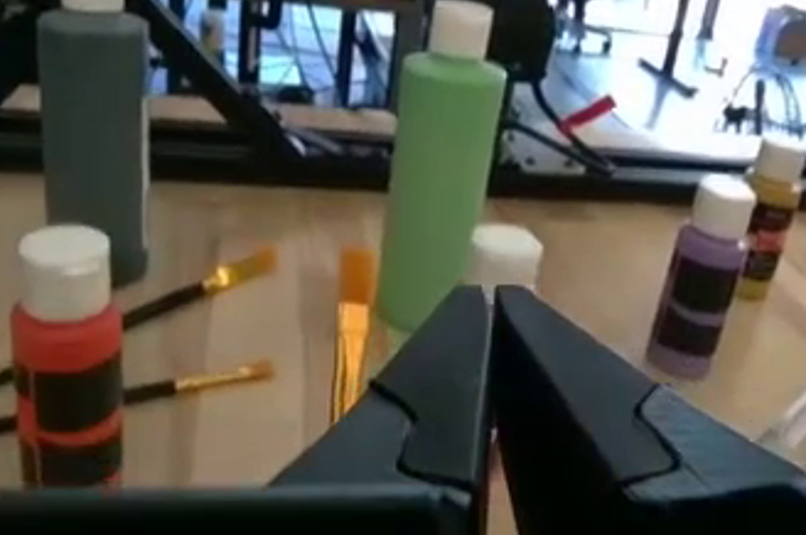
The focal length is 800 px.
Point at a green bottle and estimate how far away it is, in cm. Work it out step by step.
Location: (446, 185)
Edges: (392, 167), (487, 178)
Size in pixels = √((487 - 392)² + (178 - 167)²) = 96 px
Physical size ≈ 4.6 cm
Distance from the camera = focal length · physical size / size in pixels = 800 · 4.6 / 96 = 38.3 cm
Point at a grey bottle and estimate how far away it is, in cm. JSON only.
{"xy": [92, 111], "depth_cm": 36.7}
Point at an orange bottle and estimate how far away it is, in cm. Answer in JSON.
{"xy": [70, 357], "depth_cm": 25.3}
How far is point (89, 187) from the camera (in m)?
0.383
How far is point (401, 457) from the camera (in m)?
0.062
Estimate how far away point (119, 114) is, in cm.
37.4
